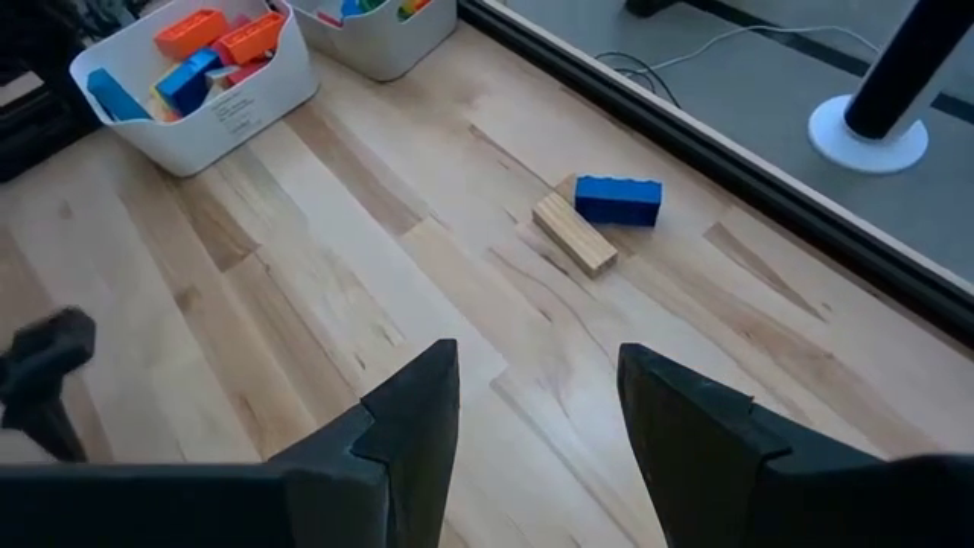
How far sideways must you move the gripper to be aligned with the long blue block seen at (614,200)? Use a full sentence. To be in line with the long blue block seen at (614,200), the fingertips should slide 8.0 cm to the right.
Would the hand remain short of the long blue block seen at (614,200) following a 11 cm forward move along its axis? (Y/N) Y
